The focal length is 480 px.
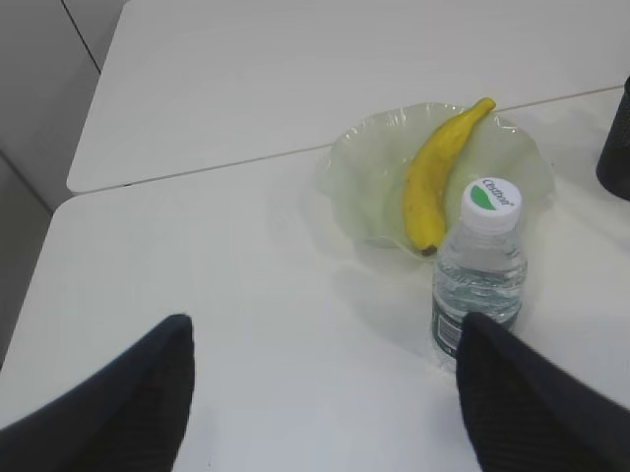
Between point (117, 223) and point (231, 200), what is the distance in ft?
0.445

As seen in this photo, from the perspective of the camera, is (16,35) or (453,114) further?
(16,35)

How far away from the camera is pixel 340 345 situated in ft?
1.379

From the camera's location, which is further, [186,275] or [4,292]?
[4,292]

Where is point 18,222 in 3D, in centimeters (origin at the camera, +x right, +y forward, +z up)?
(-78.4, 128.7, -0.5)

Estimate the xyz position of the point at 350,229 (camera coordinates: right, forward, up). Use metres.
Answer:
(0.033, 0.462, -0.008)

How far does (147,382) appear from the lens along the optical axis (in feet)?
0.303

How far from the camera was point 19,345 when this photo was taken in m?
0.471

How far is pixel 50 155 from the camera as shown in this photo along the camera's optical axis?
128.7 cm

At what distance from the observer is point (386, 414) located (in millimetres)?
375

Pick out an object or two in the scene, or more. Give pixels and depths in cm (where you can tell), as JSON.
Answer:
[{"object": "water bottle", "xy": [477, 263]}, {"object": "banana", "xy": [431, 178], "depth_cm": 48.4}, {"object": "pale-green plate", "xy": [359, 192], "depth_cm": 52.5}]

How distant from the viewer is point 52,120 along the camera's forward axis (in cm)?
121.1

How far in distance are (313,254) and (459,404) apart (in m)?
0.196

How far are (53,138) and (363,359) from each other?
1148mm

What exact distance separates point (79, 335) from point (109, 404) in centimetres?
44.2

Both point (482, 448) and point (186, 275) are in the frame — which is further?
point (186, 275)

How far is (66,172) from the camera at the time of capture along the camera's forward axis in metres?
1.332

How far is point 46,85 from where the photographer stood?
1141mm
